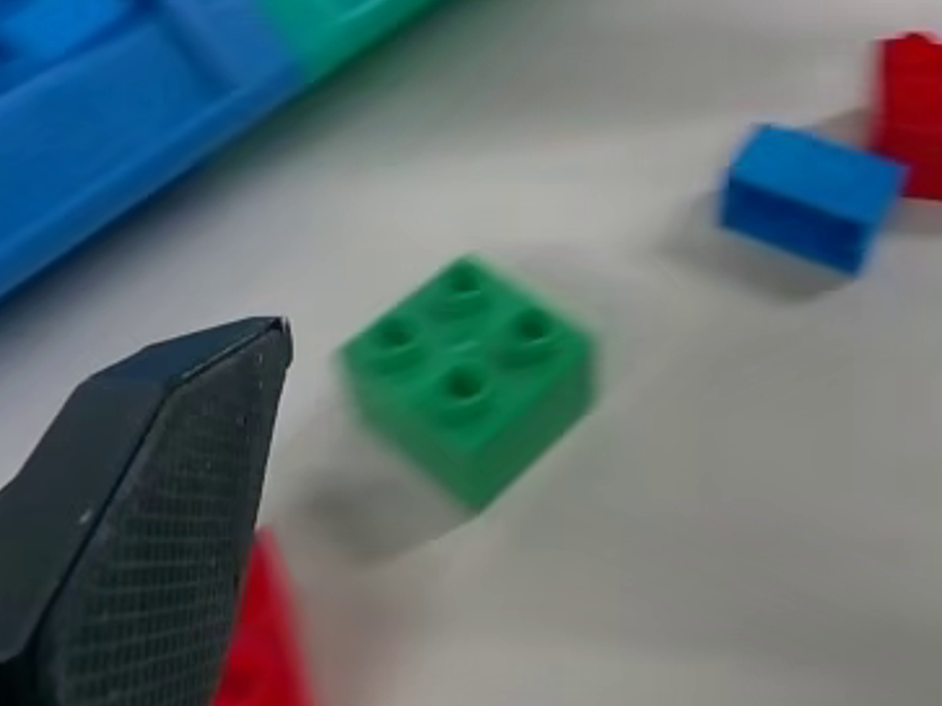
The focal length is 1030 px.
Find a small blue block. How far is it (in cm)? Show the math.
Location: (813, 198)
Edges: (730, 167), (881, 221)
Size in the image = sqrt((881 - 730)^2 + (221 - 167)^2) = 160 px
Physical size: about 3.2 cm
Depth = focal length * physical size / size in the image = 1030 * 3.2 / 160 = 20.6 cm
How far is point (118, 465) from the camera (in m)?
0.068
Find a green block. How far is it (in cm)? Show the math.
Location: (468, 375)
Edges: (398, 446), (541, 302)
Size in the image = sqrt((541 - 398)^2 + (446 - 302)^2) = 203 px
Physical size: about 3.4 cm
Depth = focal length * physical size / size in the image = 1030 * 3.4 / 203 = 17.3 cm
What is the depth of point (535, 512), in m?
0.167
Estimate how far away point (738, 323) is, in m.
0.192
